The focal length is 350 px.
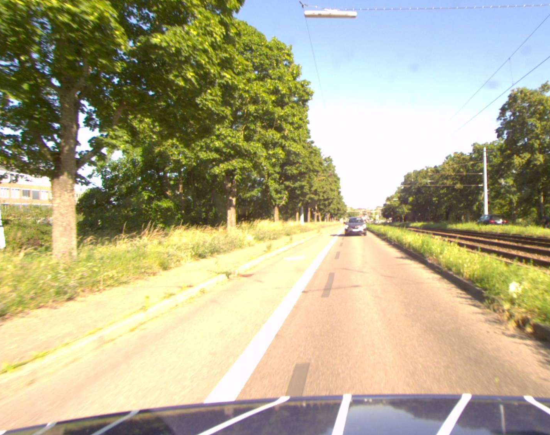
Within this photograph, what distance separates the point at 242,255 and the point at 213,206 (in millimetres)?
13635

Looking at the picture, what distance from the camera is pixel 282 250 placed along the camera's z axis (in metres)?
17.4

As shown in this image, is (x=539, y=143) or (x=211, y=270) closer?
(x=211, y=270)

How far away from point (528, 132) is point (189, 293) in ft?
103

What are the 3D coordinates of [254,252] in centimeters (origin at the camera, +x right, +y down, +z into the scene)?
(-71, 155, 1632)

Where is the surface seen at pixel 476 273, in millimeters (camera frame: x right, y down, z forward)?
(4347, 1213, 6864)

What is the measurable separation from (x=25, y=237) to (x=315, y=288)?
2644 inches

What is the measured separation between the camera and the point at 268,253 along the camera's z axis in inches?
601

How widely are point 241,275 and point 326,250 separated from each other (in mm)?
7005

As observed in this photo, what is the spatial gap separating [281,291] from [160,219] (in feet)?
65.6

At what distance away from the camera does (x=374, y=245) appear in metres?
19.0

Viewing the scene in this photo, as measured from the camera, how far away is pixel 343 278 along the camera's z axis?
9270 mm

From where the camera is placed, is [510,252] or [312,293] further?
[510,252]

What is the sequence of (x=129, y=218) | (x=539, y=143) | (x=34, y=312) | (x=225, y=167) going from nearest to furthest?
(x=34, y=312), (x=225, y=167), (x=129, y=218), (x=539, y=143)

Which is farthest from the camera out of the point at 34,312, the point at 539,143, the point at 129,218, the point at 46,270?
the point at 539,143

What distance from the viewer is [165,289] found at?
8.72m

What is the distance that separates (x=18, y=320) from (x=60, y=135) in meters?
3.96

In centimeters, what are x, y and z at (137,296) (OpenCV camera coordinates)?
(-271, 165, 814)

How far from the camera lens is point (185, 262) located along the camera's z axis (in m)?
12.4

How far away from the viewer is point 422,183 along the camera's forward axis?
2831 inches

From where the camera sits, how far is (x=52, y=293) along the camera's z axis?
7.12 metres

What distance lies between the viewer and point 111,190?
24.5 metres
